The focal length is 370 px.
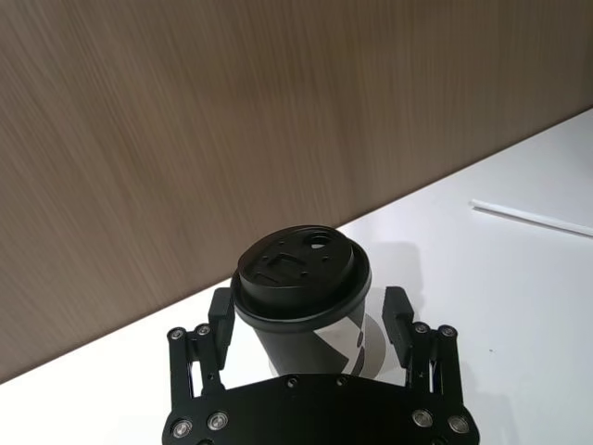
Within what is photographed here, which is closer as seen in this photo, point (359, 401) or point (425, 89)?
point (359, 401)

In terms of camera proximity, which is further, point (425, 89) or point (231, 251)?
point (425, 89)

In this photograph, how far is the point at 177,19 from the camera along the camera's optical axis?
293 millimetres

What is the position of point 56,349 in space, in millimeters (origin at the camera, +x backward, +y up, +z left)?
(-351, -122, 232)

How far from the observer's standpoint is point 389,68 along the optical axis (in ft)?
1.310

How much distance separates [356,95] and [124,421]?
36.7cm

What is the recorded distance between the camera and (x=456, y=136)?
484mm

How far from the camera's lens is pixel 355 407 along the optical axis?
0.357 ft

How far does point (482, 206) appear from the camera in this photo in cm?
38.2

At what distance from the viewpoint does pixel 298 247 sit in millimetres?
189

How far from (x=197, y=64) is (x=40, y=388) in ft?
1.020

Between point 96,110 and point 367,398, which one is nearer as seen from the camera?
point 367,398

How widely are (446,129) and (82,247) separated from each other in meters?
0.439

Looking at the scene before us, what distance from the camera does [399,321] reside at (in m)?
0.155

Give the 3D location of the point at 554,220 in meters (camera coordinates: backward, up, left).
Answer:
(-0.348, 0.004, -0.250)

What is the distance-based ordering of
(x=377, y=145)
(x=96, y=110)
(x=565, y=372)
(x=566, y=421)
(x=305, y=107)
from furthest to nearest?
(x=377, y=145) → (x=305, y=107) → (x=96, y=110) → (x=565, y=372) → (x=566, y=421)

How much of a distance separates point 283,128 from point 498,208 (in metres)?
0.235

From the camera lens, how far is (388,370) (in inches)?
9.64

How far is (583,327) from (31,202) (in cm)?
42.8

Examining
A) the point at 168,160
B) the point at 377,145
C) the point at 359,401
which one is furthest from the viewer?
the point at 377,145

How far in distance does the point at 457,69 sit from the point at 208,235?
0.357 metres

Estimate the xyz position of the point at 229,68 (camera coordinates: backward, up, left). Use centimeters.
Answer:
(-32.5, 14.0, 5.9)

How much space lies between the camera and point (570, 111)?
579 millimetres
